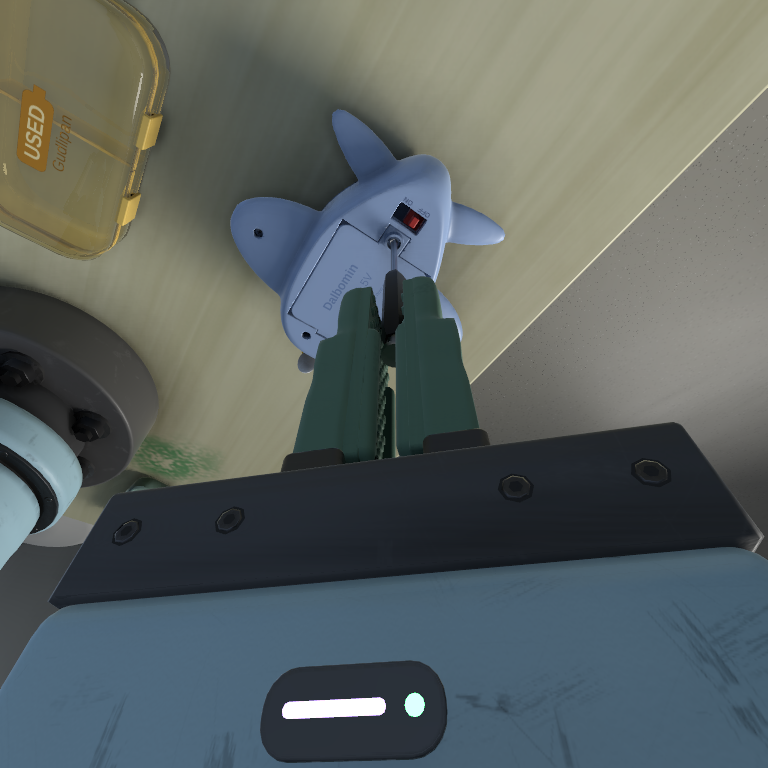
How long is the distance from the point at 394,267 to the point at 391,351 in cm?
6.2

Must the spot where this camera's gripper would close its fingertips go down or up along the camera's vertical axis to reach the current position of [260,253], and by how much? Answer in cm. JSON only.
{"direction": "up", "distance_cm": 4.4}

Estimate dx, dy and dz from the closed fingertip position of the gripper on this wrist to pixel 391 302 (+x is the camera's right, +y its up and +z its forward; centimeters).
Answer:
(-0.1, 0.6, 0.1)

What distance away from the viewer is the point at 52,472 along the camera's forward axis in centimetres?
25.8

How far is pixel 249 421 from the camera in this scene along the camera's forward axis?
36.2 centimetres

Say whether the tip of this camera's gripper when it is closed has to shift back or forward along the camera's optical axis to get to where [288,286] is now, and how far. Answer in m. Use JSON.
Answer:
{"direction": "forward", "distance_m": 0.073}

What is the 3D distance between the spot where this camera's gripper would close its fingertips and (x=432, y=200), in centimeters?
7.7

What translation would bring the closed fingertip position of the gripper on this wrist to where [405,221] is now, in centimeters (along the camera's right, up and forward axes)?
(0.6, 5.4, 5.3)

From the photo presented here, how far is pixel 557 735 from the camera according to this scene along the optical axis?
0.127 feet

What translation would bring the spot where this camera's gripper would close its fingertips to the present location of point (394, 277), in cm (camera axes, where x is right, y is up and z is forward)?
(0.0, 1.8, 1.6)

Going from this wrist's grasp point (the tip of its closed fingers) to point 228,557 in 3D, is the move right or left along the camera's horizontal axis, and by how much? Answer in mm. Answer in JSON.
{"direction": "left", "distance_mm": 26}

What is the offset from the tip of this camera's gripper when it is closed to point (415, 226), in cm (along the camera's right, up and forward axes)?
(1.1, 5.2, 5.5)

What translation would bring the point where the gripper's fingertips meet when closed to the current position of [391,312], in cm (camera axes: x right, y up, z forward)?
(-0.1, 0.1, -0.4)

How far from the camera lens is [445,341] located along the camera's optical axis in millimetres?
108

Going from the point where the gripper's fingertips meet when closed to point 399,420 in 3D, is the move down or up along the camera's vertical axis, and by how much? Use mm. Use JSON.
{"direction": "down", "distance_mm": 31}

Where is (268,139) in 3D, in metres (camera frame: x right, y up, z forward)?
(-0.062, 0.131, 0.231)

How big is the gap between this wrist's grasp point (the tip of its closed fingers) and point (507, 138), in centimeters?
14.6

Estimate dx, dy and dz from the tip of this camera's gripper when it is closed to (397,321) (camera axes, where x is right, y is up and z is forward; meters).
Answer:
(0.001, -0.003, -0.010)
